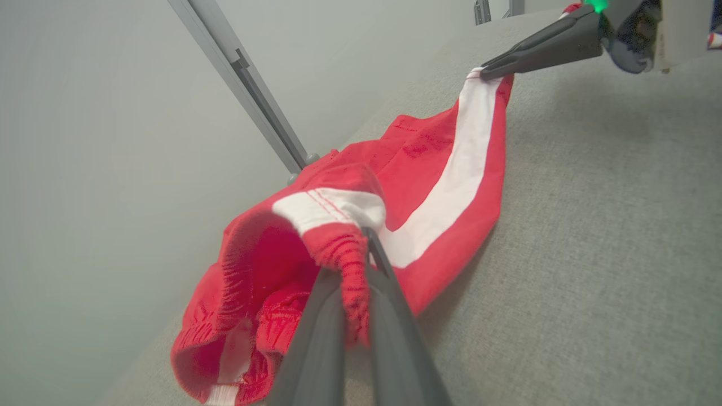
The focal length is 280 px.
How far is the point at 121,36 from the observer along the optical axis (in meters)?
0.385

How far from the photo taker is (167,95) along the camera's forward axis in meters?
0.442

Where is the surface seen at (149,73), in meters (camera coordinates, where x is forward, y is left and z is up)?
(0.418, 0.333, 0.226)

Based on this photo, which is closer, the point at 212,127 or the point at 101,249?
the point at 101,249

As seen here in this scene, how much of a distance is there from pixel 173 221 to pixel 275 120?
284 mm

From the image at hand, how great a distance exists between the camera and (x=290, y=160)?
2.097 ft

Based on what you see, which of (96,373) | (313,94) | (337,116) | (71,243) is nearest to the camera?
(71,243)

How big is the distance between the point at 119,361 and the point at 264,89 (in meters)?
0.563

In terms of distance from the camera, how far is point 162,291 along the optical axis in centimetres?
48.5

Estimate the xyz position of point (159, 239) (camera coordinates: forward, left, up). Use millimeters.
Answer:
(469, 349, -41)

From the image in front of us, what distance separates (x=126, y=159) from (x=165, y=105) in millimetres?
108

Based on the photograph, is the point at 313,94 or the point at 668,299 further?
the point at 313,94

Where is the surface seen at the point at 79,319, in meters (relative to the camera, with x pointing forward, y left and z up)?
(0.405, 0.438, -0.160)

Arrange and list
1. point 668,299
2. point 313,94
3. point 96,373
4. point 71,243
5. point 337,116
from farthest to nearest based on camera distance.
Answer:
1. point 337,116
2. point 313,94
3. point 96,373
4. point 71,243
5. point 668,299

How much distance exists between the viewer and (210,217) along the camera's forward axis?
525 millimetres

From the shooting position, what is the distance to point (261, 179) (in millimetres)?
589

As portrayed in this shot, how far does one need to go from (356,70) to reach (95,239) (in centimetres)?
64.6

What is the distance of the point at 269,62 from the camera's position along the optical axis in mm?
554

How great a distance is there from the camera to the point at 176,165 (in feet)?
1.537

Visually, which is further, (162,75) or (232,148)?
(232,148)

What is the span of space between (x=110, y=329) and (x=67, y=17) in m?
0.467

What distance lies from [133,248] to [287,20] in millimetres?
522

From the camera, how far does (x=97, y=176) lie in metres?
0.396
